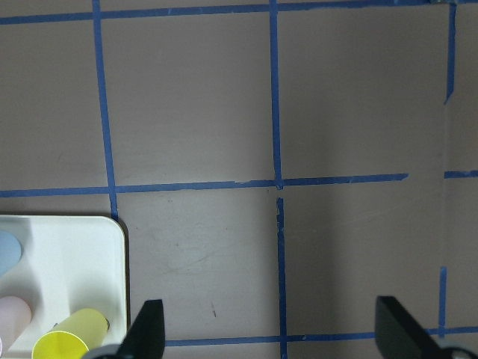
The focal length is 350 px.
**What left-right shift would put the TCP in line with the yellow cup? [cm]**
22.3 centimeters to the left

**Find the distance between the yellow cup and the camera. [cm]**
44.8 centimeters

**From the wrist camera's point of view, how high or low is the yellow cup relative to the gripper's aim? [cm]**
17.2 centimeters down

